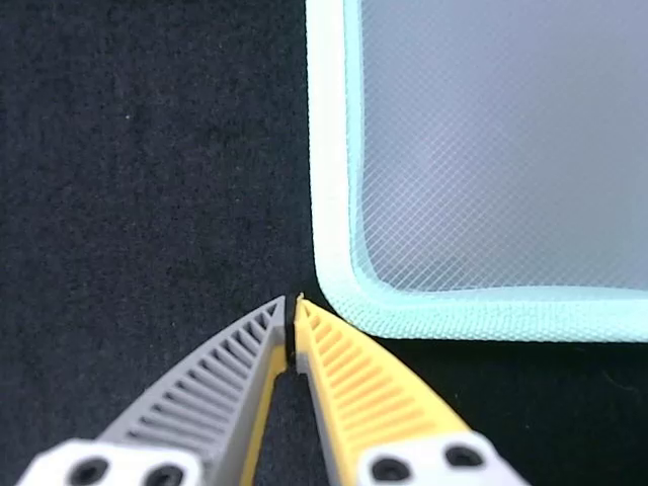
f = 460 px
Would you say the surface at (236, 119) lies more than 400 millimeters from where the camera is? Answer yes or no.
No.

What is the distance between the surface at (489, 199) and the surface at (514, 420), measured point to point?
78 millimeters.

The surface at (603, 222) to the surface at (236, 119), how far?
144 millimeters.

